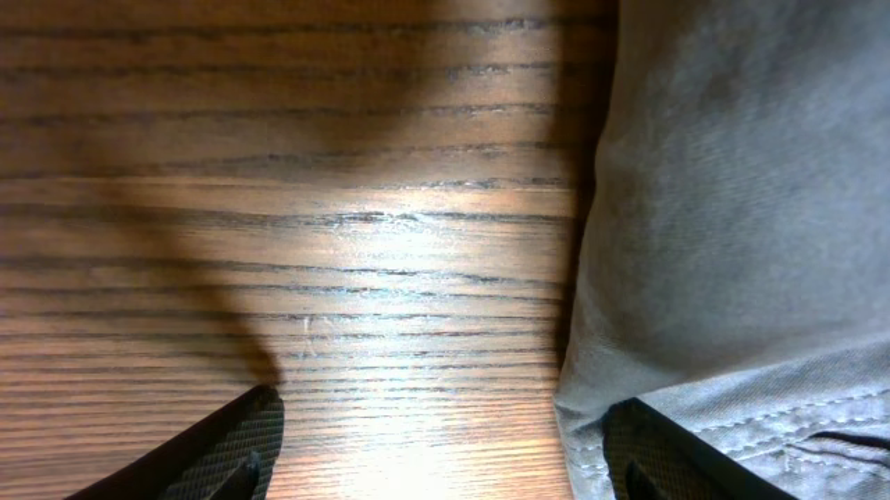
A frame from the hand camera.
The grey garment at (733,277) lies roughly 0.061 meters from the fingertips.
